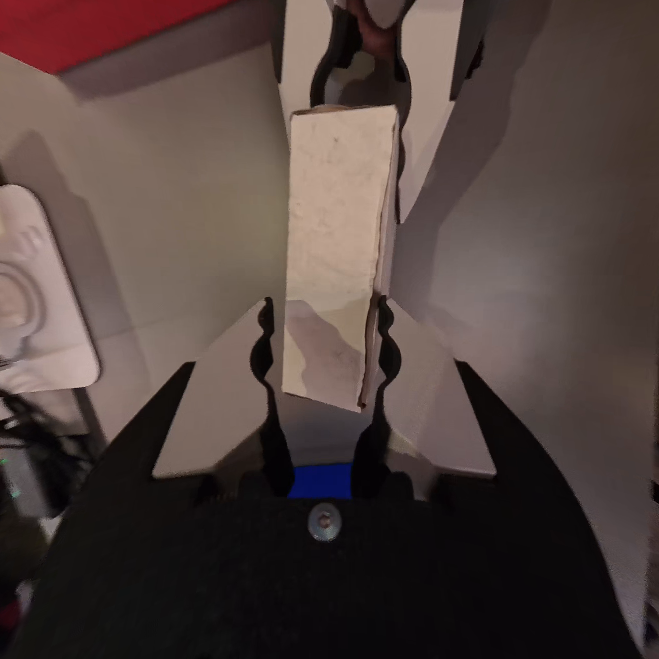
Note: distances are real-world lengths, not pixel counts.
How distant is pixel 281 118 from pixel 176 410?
25.3 cm

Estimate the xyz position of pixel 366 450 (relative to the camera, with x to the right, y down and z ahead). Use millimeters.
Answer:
(38, 124, 284)

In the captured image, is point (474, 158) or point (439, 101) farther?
point (474, 158)

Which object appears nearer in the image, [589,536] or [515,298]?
[589,536]

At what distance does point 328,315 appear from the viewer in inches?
5.94

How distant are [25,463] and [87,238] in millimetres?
314

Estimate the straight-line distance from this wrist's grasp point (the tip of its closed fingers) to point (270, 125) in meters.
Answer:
0.186

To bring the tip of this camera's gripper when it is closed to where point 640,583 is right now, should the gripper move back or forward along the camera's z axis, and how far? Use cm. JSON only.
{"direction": "forward", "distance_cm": 11.3}

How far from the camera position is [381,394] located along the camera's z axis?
83 mm

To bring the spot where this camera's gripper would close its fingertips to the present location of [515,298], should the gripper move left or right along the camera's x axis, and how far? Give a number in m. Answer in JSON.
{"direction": "right", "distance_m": 0.156}

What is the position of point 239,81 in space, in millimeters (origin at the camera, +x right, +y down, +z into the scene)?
(-75, -207, 231)

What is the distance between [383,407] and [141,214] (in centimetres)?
31.3

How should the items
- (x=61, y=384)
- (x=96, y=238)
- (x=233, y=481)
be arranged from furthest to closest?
1. (x=61, y=384)
2. (x=96, y=238)
3. (x=233, y=481)

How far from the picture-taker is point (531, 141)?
20.6 cm

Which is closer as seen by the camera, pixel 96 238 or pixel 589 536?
pixel 589 536

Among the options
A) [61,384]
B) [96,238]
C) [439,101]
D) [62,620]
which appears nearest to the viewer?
[62,620]

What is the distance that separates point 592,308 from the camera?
0.731 ft

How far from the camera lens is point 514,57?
0.196 m

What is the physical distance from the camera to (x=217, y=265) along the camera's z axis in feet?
0.895

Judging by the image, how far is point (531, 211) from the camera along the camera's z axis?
0.708ft

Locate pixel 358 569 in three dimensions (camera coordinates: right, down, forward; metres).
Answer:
(0.005, 0.038, 0.044)

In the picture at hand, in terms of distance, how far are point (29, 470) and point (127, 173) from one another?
0.403 metres

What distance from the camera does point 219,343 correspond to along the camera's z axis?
10.1 centimetres

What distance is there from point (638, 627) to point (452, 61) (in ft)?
1.683

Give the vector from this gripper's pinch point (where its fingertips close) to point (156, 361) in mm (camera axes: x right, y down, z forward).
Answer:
(-196, 51, 161)

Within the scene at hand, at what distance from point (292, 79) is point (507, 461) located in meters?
0.197

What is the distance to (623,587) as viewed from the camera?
27.1cm
